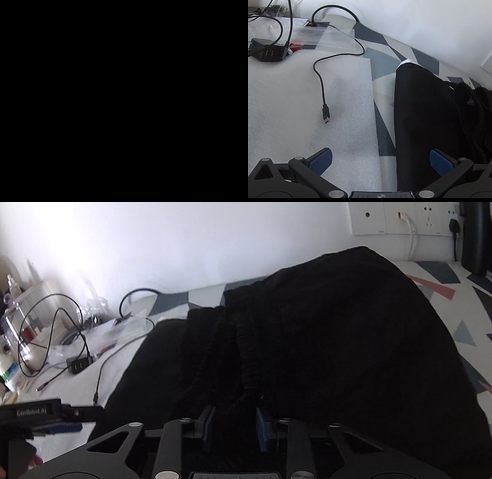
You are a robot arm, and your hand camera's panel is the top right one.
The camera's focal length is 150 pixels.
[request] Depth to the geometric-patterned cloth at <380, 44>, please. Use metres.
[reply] 0.370 m
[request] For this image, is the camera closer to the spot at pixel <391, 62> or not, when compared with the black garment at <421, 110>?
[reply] no
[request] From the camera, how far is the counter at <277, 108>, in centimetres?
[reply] 16.2 cm
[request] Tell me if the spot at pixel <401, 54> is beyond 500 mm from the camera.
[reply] no
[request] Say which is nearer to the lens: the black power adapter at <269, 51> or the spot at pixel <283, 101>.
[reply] the spot at pixel <283, 101>
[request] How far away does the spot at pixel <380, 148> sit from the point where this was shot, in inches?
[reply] 6.8 in
